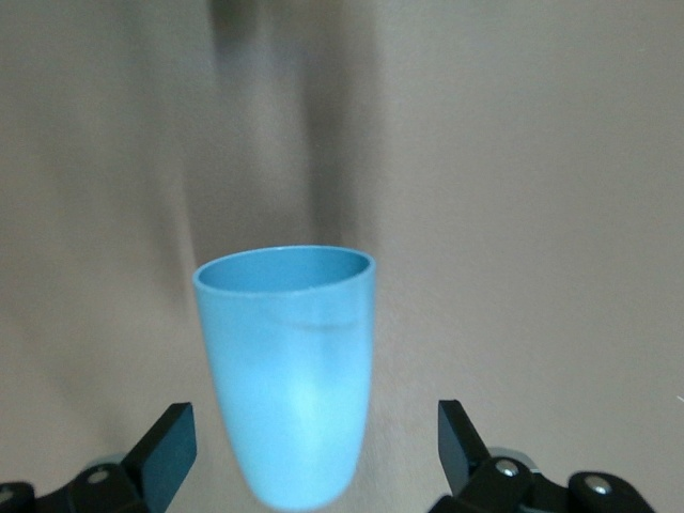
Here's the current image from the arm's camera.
Checking: how far is the point at (585, 406) from the point at (309, 187), in metres? ~0.206 m
How far does the point at (122, 322) lie from the point of view of this shot, in metres? ~0.204 m
In terms of distance to the camera, which is greater: the point at (585, 406) or the point at (369, 126)? the point at (585, 406)
what is distance of the point at (309, 187) to the camera
Measure in metres. ~0.206 m
What is the Euclidean distance between the point at (285, 134) and the point at (122, 322), in metres? ~0.123 m
